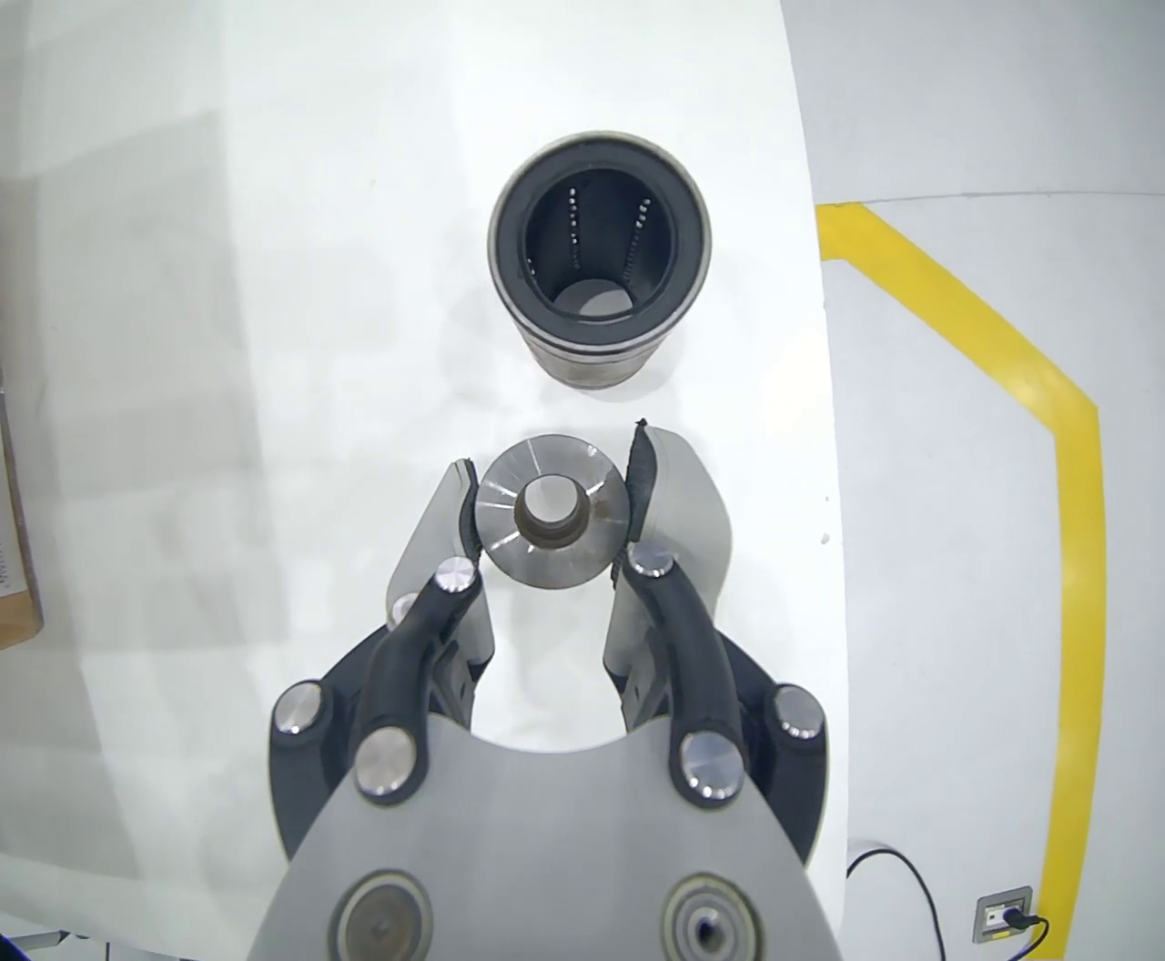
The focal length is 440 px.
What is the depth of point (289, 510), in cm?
17.7
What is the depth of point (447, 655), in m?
0.079
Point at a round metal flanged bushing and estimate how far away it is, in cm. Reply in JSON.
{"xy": [601, 231], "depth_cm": 12.7}
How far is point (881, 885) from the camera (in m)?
0.764
